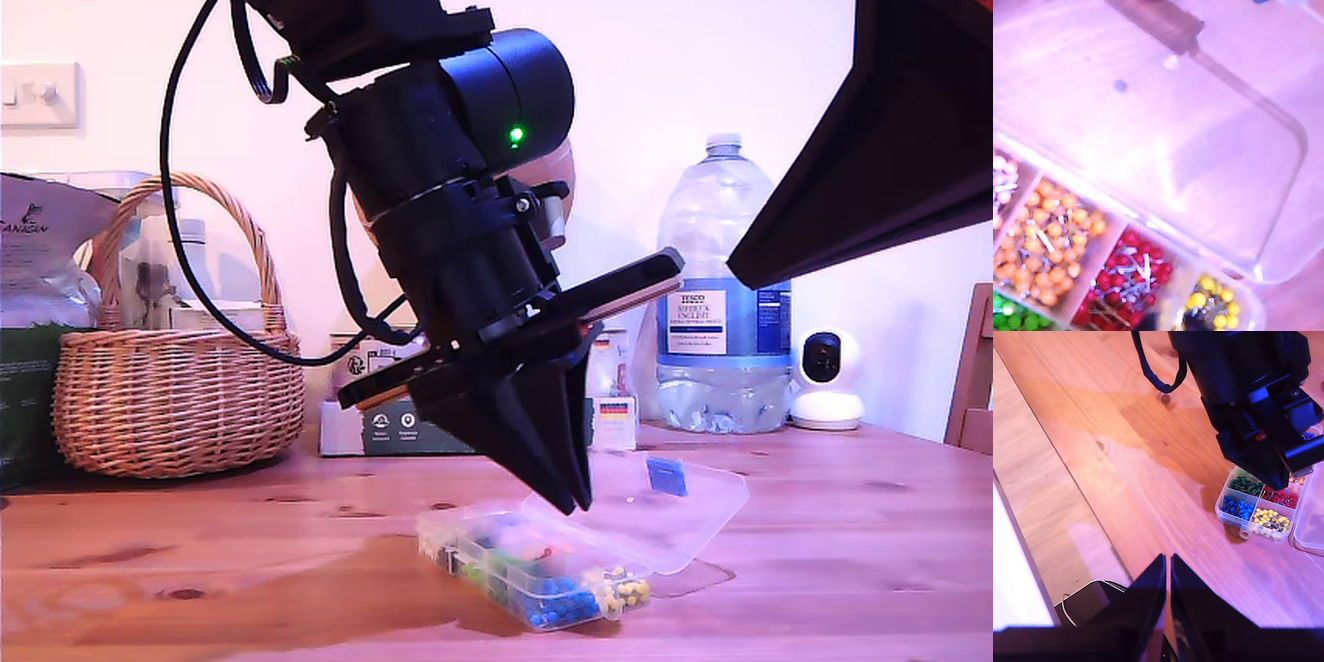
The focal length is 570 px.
- What's the depth of the point at x=1270, y=143 in this frame?
[A] 15.6 inches
[B] 7.1 inches
- [B]
- What's the depth of the point at x=1226, y=192 in this frame?
[A] 0.9 inches
[B] 3.5 inches
[C] 1.7 inches
[D] 6.9 inches
- [D]
- What's the depth of the point at x=1269, y=117 in this frame?
[A] 7.1 inches
[B] 5.1 inches
[C] 3.6 inches
[D] 2.6 inches
- [A]
- What's the depth of the point at x=1255, y=262 in this frame?
[A] 7.0 inches
[B] 5.0 inches
- [A]
- What's the depth of the point at x=1275, y=142 in this frame?
[A] 7.2 inches
[B] 14.3 inches
[C] 28.7 inches
[D] 3.6 inches
- [A]
